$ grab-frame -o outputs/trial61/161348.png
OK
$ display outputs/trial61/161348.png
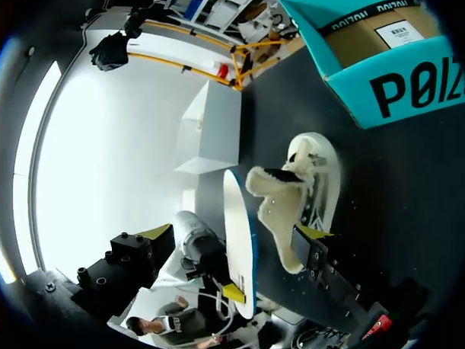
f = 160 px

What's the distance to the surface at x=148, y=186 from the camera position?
146.5 centimeters

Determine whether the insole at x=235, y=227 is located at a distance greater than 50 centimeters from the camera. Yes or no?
No

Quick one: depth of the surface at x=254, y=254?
16.9 centimeters

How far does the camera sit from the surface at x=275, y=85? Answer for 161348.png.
40.8 centimeters

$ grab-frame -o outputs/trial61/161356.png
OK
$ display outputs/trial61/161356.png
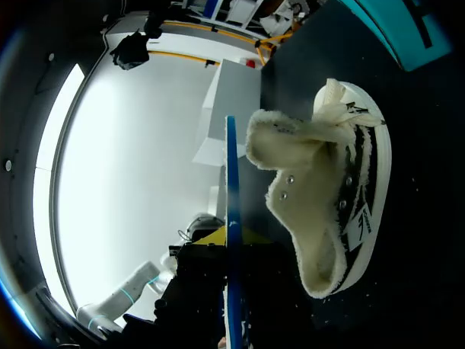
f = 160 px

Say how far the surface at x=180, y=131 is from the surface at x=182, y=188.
58.5 centimeters

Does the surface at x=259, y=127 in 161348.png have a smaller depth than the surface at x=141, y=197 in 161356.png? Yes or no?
Yes

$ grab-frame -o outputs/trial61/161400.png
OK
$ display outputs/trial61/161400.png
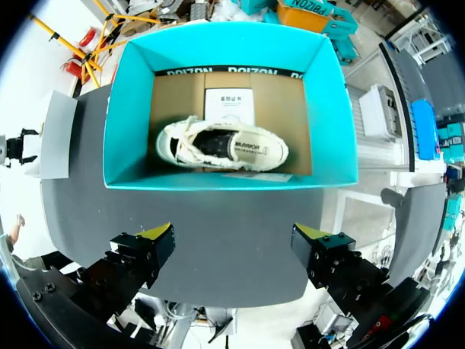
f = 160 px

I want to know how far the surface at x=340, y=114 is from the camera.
21.9 centimeters

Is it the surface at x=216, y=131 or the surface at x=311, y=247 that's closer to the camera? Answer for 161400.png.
The surface at x=311, y=247

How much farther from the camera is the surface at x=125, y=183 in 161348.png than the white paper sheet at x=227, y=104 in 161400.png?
99.5 centimeters

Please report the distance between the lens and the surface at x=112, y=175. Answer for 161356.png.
131.2 centimeters

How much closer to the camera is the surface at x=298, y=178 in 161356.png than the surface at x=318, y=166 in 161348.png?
6.6 centimeters

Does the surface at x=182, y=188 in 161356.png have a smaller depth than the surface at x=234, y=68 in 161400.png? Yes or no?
No

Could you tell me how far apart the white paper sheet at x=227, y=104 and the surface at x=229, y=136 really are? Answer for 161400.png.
12.2 centimeters

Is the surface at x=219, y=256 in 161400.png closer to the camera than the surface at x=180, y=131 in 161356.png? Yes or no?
Yes

